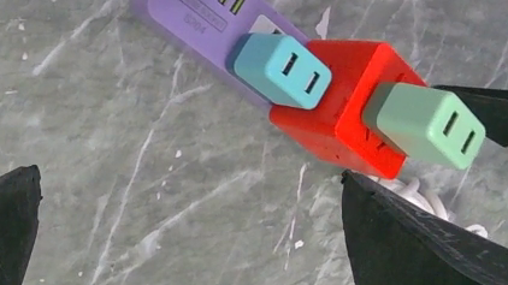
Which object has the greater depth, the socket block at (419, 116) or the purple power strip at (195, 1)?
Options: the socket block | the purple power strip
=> the purple power strip
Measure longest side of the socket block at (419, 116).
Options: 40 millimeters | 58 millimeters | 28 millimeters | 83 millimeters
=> 58 millimeters
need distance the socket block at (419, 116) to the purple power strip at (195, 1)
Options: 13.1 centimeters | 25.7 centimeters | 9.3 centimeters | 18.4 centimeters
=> 13.1 centimeters
